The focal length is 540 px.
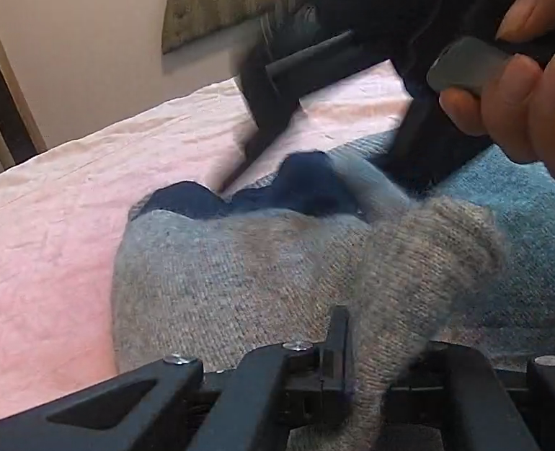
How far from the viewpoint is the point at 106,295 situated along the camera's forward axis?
0.336m

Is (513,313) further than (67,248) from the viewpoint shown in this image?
No

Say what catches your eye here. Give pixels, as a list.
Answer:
- small grey knit sweater (242,266)

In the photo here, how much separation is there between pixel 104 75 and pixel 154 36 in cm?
17.7

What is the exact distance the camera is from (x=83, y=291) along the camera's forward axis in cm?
35.5

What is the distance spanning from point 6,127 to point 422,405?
135.6 centimetres

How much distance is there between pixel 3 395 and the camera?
28.0cm

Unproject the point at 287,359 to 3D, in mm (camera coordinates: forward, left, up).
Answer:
(103, -2, -26)

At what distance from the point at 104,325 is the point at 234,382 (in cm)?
23.7

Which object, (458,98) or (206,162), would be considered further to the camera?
(206,162)

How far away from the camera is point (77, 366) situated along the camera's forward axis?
11.07 inches

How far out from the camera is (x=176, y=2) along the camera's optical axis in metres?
1.381

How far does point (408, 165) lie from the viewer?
22.8 centimetres

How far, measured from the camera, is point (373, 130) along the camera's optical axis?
41.6 centimetres

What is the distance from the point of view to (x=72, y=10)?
1.334 m

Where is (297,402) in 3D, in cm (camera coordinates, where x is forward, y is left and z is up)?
(9.9, -0.3, -3.4)

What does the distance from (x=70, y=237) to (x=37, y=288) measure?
7.4cm

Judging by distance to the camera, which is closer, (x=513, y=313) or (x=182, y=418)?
(x=182, y=418)
